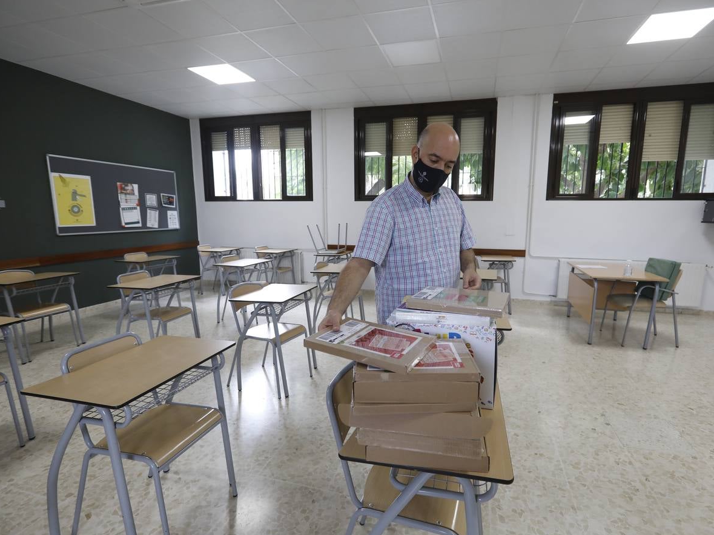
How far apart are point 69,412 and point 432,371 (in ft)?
10.00

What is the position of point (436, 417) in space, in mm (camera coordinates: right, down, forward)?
(175, 324, 739)

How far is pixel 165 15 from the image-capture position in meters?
3.29

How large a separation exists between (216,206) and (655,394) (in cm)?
716

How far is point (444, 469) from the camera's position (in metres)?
0.78

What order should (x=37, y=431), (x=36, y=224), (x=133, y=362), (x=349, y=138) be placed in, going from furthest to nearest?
(x=349, y=138) > (x=36, y=224) > (x=37, y=431) > (x=133, y=362)

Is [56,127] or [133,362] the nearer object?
[133,362]

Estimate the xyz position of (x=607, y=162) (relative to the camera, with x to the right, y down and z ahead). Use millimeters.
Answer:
(3730, -1566, 4940)

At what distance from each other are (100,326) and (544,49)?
243 inches

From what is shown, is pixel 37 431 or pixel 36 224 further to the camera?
pixel 36 224

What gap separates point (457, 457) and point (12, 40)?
5.60 m

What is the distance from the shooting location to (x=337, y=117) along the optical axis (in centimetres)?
609

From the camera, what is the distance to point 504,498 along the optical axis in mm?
1643

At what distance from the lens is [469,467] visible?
756 millimetres

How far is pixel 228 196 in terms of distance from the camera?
700cm

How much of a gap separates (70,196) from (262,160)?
2958mm

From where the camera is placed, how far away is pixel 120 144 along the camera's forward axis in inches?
219

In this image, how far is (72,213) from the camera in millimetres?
4966

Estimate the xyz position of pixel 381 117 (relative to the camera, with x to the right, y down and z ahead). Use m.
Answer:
(0.44, -2.56, 5.87)

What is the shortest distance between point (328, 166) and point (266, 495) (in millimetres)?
5424

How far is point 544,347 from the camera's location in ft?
11.6

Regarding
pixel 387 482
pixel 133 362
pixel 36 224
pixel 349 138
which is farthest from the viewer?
pixel 349 138

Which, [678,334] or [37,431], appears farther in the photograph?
[678,334]
